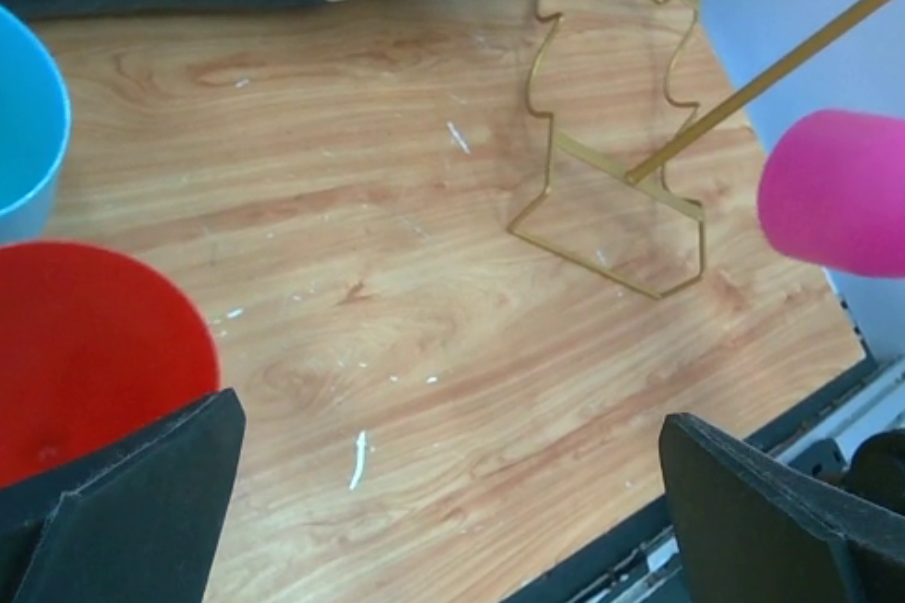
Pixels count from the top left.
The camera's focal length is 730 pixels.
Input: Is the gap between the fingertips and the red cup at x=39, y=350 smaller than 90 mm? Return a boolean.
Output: false
